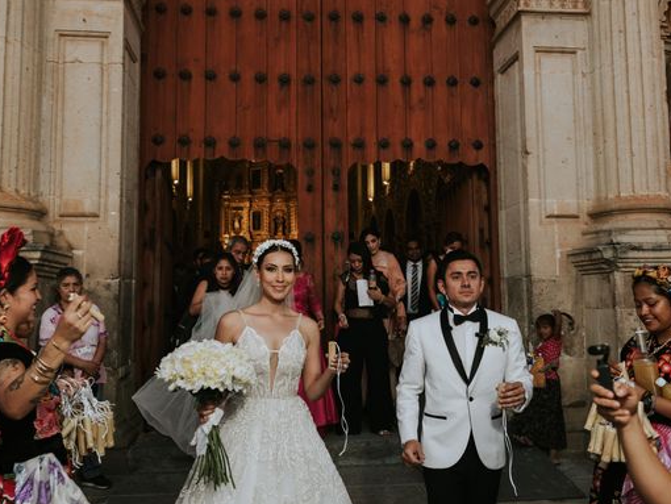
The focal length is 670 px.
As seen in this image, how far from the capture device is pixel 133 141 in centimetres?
654

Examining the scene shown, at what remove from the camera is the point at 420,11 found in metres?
7.32

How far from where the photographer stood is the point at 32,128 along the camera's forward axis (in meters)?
5.83

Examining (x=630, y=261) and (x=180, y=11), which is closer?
(x=630, y=261)

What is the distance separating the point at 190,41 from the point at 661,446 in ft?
19.1

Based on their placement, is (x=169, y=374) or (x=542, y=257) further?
(x=542, y=257)

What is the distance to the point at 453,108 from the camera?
7.30m

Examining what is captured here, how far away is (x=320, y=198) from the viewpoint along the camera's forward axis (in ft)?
23.0

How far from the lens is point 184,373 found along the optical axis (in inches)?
122

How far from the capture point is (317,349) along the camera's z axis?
3.80 m

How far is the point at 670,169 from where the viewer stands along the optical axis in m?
6.65

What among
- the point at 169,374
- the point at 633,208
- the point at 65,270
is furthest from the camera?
the point at 633,208

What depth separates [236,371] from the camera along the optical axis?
3.15 meters

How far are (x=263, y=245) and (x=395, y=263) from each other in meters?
3.30

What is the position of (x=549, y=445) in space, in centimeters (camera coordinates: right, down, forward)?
(187, 169, 592)

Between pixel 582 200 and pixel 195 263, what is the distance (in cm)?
429

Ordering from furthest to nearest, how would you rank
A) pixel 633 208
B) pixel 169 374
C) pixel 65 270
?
pixel 633 208 → pixel 65 270 → pixel 169 374

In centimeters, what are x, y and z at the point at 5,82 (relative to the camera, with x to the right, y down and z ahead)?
(-275, -142, 563)

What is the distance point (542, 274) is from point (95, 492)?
4331 millimetres

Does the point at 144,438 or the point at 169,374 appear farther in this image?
the point at 144,438

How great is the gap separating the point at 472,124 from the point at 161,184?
342cm

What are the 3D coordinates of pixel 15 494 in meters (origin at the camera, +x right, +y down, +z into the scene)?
(-1.19, 0.90, 2.53)

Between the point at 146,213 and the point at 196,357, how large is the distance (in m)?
4.19
